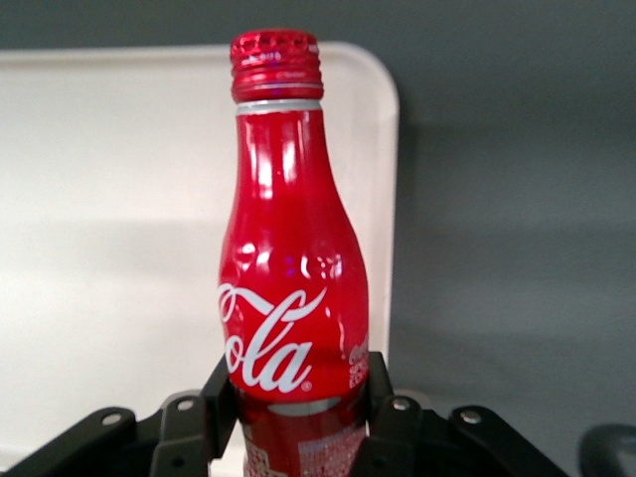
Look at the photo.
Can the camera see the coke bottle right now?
Yes.

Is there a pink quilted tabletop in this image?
No.

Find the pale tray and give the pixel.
x=110, y=249

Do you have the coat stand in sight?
No.

